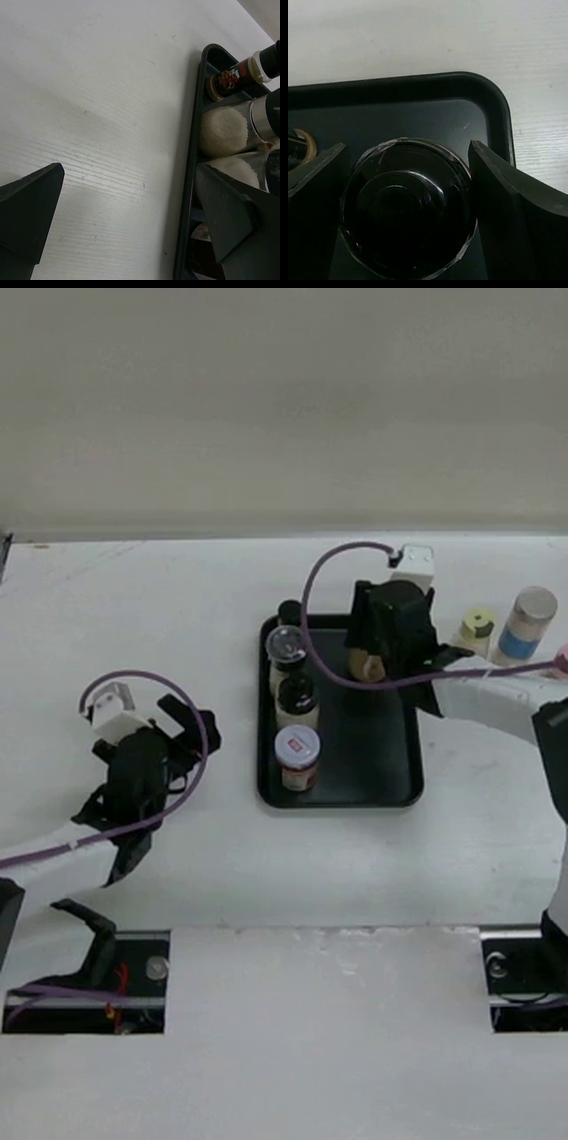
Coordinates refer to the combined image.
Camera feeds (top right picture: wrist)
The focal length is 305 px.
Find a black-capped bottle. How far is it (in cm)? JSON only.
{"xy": [406, 212], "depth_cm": 10.5}
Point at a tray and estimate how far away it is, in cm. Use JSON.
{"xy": [425, 96], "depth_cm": 26.6}
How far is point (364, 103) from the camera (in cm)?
27.7
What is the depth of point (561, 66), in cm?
25.9
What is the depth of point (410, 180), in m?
0.107
